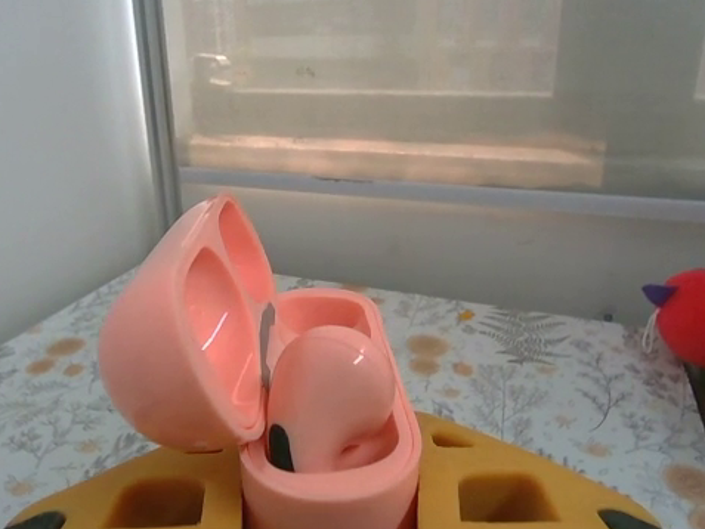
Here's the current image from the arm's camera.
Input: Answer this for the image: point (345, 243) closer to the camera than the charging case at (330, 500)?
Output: No.
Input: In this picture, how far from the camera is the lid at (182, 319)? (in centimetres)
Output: Approx. 6.7 centimetres.
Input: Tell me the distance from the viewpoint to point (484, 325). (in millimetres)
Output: Approx. 682 millimetres.
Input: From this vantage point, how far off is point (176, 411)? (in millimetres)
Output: Approx. 65 millimetres.
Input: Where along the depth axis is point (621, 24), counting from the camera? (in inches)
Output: Approx. 26.7 inches.
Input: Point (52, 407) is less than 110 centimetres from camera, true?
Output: Yes.
